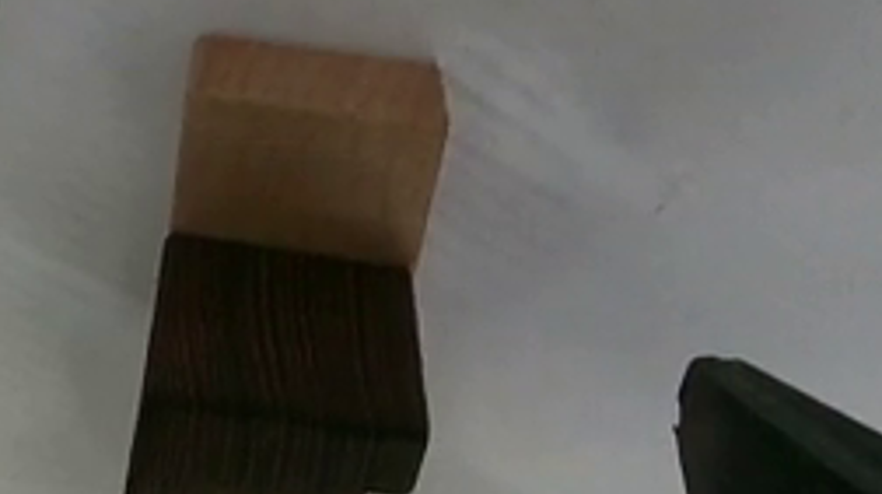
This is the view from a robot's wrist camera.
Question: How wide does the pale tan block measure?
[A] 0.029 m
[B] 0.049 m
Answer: A

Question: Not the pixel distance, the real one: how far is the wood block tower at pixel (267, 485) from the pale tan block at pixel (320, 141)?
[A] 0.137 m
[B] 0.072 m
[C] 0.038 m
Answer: C

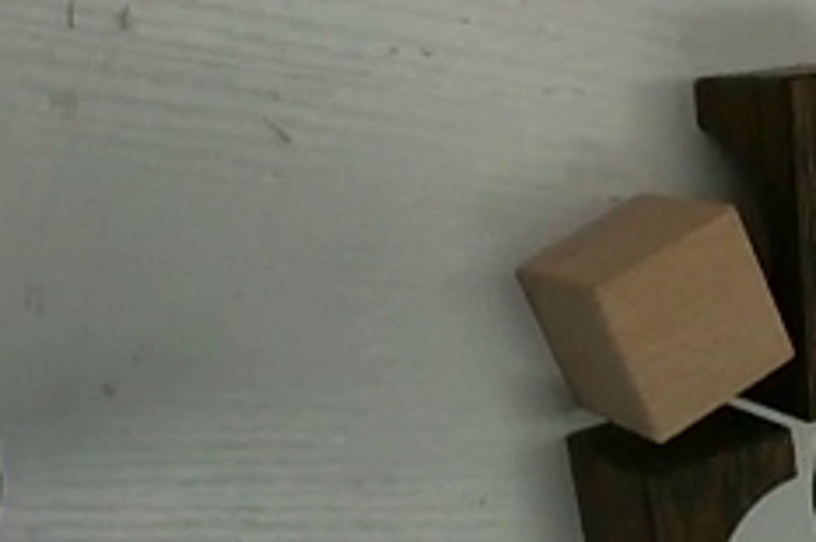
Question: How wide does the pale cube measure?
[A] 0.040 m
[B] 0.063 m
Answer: A

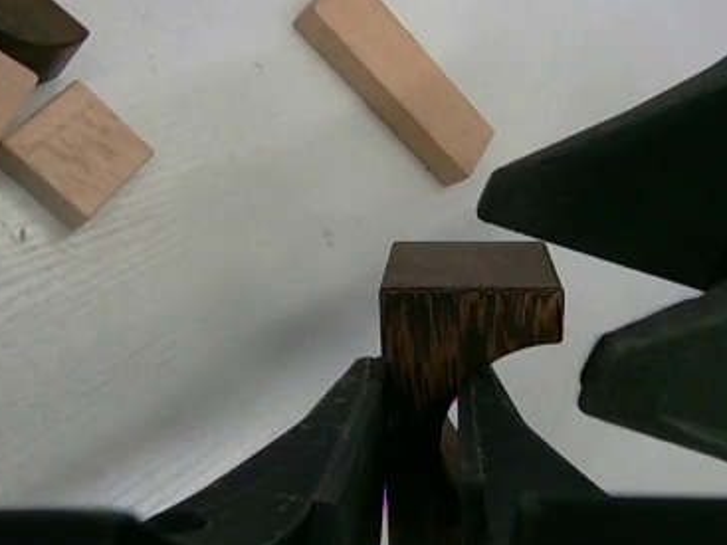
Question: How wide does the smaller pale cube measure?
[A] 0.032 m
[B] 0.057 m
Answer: A

